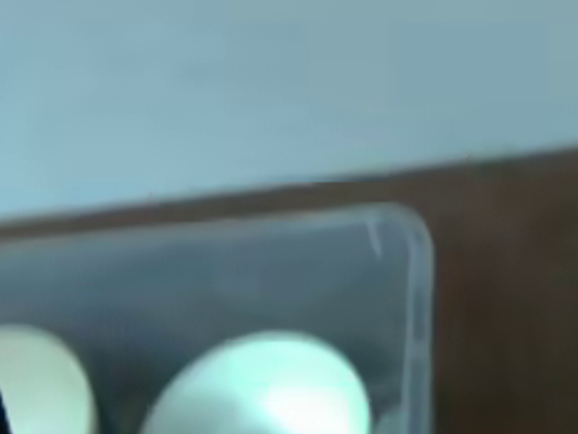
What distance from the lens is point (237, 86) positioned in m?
0.595

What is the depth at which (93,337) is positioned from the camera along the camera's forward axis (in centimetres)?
49.2

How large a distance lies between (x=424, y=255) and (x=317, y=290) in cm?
7.9

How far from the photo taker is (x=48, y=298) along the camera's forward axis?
1.569ft

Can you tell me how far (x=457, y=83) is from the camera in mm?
567

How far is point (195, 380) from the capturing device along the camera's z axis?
1.442 feet

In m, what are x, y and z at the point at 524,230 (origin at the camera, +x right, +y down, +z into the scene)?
(0.165, 0.009, 0.552)

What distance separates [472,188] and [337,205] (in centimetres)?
10.4

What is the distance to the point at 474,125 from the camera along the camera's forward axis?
0.593m

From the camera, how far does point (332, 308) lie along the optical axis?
0.444 m

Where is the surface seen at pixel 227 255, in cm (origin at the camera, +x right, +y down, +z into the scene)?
(-3.0, 1.9, 43.3)

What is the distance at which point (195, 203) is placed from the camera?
68.0cm

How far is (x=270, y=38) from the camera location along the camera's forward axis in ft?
1.845

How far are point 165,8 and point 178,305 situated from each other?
213mm

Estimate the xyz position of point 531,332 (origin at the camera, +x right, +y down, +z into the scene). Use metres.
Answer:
(0.151, 0.071, 0.492)

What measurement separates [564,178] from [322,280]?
0.792 feet

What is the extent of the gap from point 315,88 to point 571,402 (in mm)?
279
